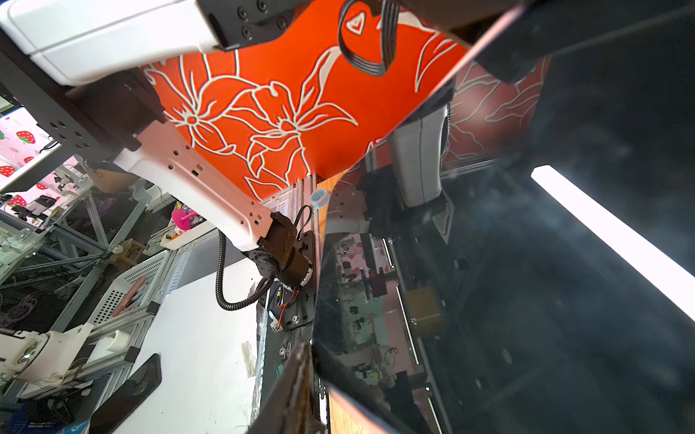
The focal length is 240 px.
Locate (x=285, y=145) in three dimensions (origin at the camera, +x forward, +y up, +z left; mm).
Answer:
(661, 169, 150)

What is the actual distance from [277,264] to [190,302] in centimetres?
36.1

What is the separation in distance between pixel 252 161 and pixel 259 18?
0.542m

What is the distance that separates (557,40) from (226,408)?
0.542 meters

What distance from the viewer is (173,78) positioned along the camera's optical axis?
1.776 feet

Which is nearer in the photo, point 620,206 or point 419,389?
point 620,206

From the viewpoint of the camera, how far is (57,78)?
21.8 cm

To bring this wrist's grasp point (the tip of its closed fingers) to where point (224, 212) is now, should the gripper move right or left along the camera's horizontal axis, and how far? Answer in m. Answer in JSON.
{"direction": "left", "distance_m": 0.160}

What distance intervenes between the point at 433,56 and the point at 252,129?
1.536ft

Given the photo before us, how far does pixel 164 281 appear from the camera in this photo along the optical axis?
0.749 meters

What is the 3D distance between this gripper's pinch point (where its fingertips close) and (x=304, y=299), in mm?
375

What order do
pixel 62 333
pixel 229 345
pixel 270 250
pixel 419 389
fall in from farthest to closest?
pixel 62 333 → pixel 229 345 → pixel 270 250 → pixel 419 389

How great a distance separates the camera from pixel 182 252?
805mm

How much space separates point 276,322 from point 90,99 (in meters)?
0.357

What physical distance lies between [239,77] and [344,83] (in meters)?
0.238

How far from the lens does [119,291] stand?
979 mm

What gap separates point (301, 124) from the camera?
630 mm

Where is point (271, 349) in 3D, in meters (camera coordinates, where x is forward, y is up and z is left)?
(0.425, -0.225, 0.121)

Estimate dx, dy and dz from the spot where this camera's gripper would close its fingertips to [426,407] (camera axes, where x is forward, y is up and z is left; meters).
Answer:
(0.050, -0.059, -0.051)

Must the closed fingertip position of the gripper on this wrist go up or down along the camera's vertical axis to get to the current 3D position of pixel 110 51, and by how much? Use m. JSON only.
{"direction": "up", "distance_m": 0.179}

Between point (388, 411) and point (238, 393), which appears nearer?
point (388, 411)

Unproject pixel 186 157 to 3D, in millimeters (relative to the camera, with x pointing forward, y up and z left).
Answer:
(305, 64, 192)

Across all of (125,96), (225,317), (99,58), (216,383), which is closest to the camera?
(99,58)

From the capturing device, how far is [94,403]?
56.1 cm

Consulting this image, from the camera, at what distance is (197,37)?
194 mm

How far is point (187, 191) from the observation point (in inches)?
12.09

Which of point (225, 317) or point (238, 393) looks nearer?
point (238, 393)
